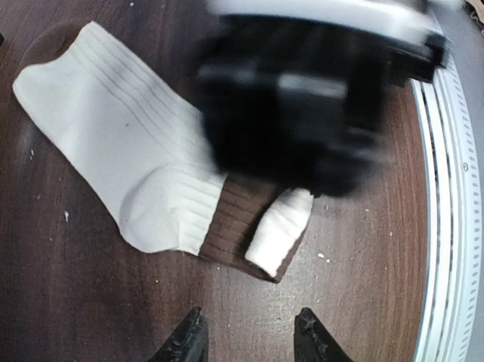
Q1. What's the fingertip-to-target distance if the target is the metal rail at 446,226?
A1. About 9.1 inches straight-line.

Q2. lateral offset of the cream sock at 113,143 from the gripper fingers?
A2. Estimate: 3.2 inches left.

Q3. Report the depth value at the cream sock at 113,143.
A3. Estimated at 5.3 inches.

